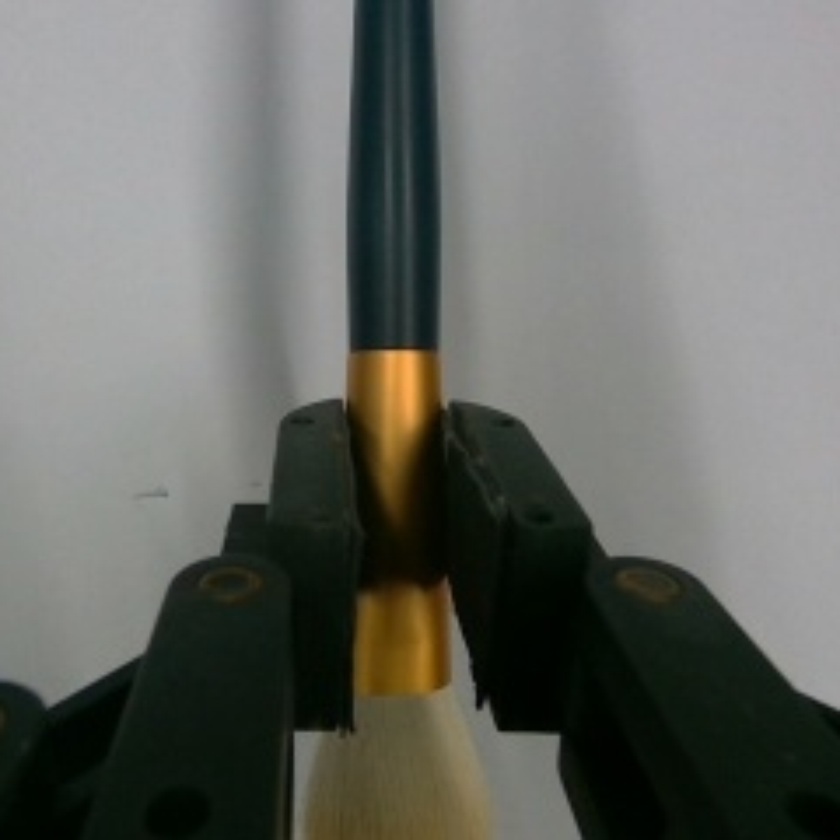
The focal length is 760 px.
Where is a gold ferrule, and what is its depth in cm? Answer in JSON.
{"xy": [400, 638], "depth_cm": 8.6}
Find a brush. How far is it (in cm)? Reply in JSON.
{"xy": [397, 785], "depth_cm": 8.6}
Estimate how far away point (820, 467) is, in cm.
15.7
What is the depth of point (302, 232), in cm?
14.3
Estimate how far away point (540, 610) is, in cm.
6.8
